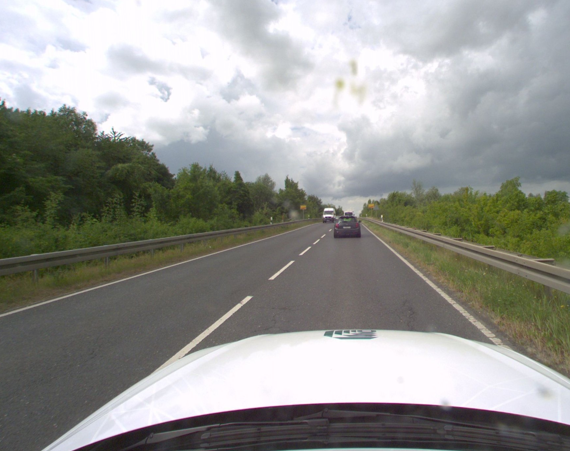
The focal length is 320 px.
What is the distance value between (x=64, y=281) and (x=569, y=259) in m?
10.8

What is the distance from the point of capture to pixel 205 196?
2444cm

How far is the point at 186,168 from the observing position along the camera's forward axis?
76.3ft

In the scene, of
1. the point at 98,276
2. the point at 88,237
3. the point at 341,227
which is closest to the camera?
the point at 98,276

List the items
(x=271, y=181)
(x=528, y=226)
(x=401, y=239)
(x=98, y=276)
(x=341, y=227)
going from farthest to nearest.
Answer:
1. (x=271, y=181)
2. (x=341, y=227)
3. (x=401, y=239)
4. (x=528, y=226)
5. (x=98, y=276)

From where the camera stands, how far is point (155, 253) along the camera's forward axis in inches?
486

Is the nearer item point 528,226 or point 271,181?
point 528,226

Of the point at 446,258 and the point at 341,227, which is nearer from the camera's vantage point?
the point at 446,258

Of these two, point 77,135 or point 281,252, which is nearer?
point 281,252

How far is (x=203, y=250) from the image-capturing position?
14.2m

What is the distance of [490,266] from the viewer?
5.92 meters

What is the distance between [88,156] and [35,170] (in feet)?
19.6

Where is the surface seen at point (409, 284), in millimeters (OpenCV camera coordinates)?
(2638, 1233, 6420)

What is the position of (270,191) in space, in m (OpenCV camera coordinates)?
(-2.24, -6.40, 61.84)

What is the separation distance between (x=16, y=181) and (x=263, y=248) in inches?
707

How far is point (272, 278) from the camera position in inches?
309

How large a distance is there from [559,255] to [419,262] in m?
3.43

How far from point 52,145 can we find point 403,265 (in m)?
29.8

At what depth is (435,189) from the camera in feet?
153

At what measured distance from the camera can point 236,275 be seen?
8.53 meters

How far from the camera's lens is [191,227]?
20113 millimetres

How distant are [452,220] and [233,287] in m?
11.7

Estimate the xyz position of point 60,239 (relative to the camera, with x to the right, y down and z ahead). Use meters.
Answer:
(-6.73, 0.38, 11.45)
